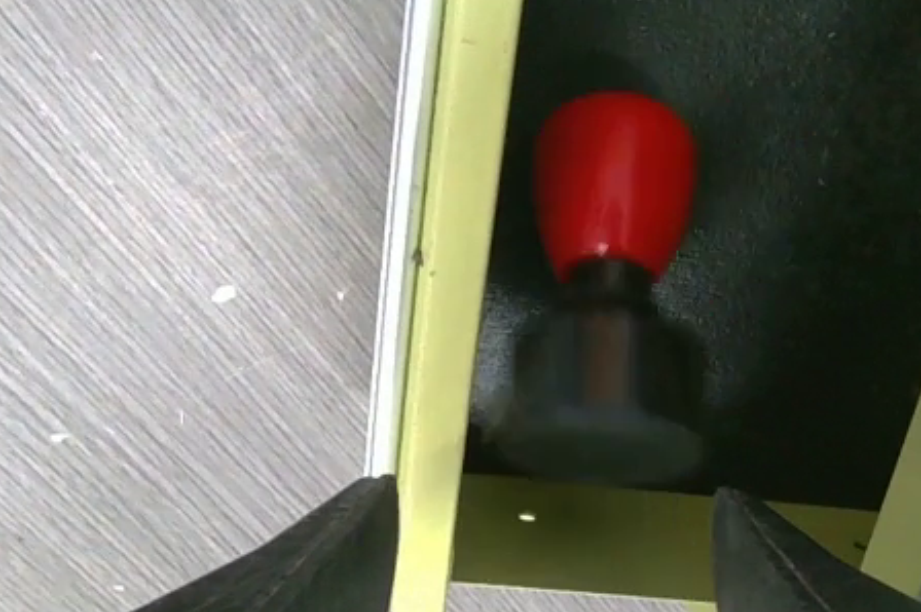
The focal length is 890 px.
- Tell me whether the open yellow-green drawer @ column 440, row 214 sits left of the fingers. Return a boolean.
- true
- How far is the red-knobbed black stamp @ column 609, row 255 laterally from where the fingertips are?
- 0.012 metres right
- What forward advance puts the fingertips level with the open yellow-green drawer @ column 440, row 214?
- ~0.042 metres
- please estimate depth for the red-knobbed black stamp @ column 609, row 255
- ~0.182 metres
